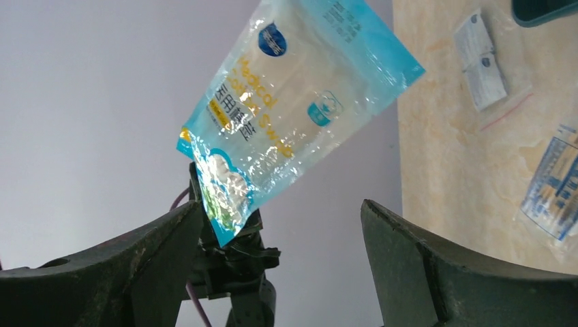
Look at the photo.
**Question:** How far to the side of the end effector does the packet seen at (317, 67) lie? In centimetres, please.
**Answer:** Right 2.0 centimetres

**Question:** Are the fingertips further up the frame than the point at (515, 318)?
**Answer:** Yes

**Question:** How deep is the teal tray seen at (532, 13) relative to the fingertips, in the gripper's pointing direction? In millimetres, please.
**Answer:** About 159 millimetres

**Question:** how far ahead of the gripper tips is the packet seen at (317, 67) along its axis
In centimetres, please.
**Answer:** About 6.2 centimetres

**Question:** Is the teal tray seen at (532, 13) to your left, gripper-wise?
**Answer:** No

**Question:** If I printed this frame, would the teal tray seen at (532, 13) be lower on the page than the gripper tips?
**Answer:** No

